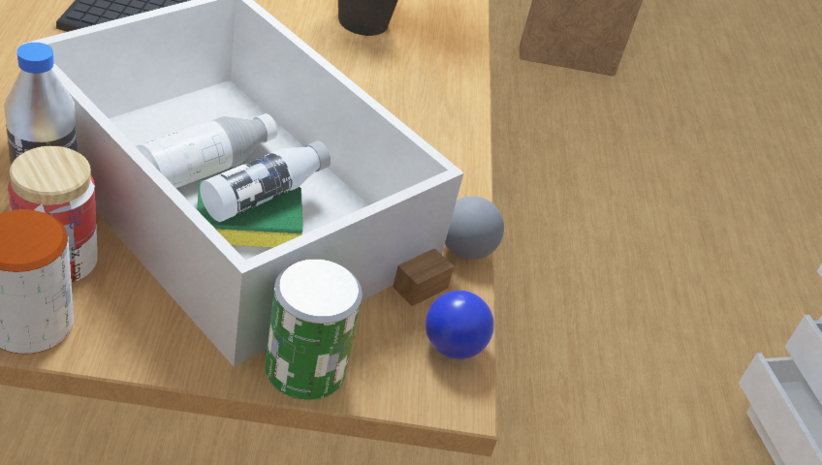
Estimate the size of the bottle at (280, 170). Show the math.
Actual size ~ 14.0 cm
Edge pixels: (205, 204), (327, 150)
Size in pixels = sqrt((327 - 205)**2 + (204 - 150)**2) = 133 px
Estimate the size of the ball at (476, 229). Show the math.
Actual size ~ 6.4 cm
Edge pixels: (468, 258), (485, 199)
Size in pixels = sqrt((485 - 468)**2 + (258 - 199)**2) = 61 px
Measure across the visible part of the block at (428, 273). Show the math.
Actual size ~ 6.1 cm
Edge pixels: (395, 290), (450, 262)
Size in pixels = sqrt((450 - 395)**2 + (290 - 262)**2) = 62 px
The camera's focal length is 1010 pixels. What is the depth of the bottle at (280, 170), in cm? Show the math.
Depth = focal length * actual size / size in pixels = 1010 * 14.0 / 133 = 106.3 cm
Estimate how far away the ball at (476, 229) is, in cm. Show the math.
Depth = focal length * actual size / size in pixels = 1010 * 6.4 / 61 = 106.0 cm
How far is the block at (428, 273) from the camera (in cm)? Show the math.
Depth = focal length * actual size / size in pixels = 1010 * 6.1 / 62 = 99.4 cm
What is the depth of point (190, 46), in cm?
115.6
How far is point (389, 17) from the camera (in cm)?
136.5
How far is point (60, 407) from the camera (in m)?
1.943
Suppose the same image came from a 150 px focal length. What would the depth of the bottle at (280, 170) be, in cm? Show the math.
Depth = focal length * actual size / size in pixels = 150 * 14.0 / 133 = 15.8 cm
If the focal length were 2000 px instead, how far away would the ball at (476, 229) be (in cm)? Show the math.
Depth = focal length * actual size / size in pixels = 2000 * 6.4 / 61 = 209.8 cm
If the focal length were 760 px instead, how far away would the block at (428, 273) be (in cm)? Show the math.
Depth = focal length * actual size / size in pixels = 760 * 6.1 / 62 = 74.8 cm
